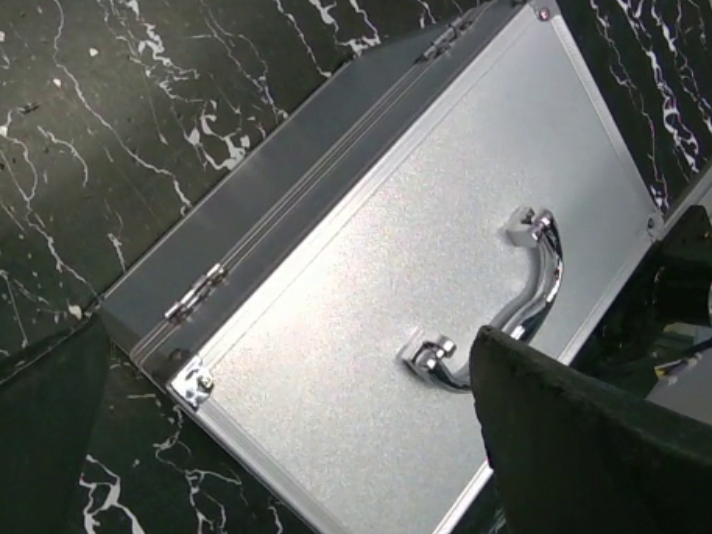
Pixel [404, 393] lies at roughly 26.6 cm from the camera.
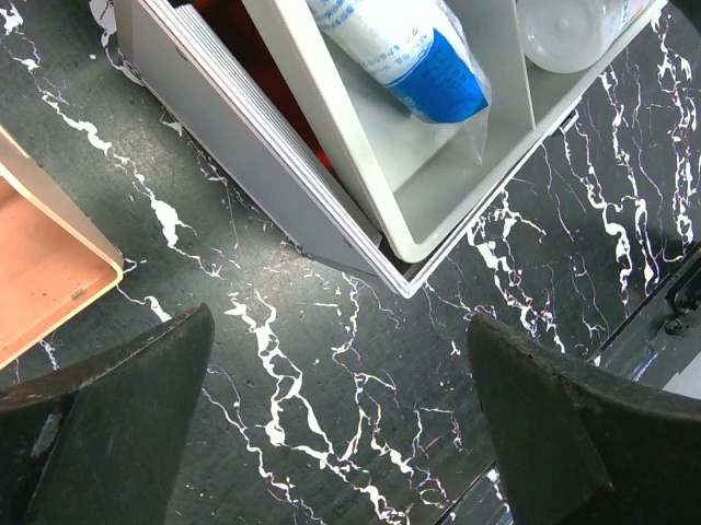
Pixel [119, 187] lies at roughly 23.6 cm from the camera.
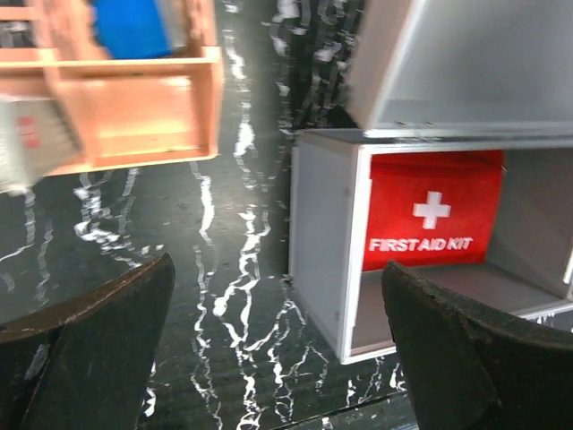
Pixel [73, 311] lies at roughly 8.6 cm from the camera.
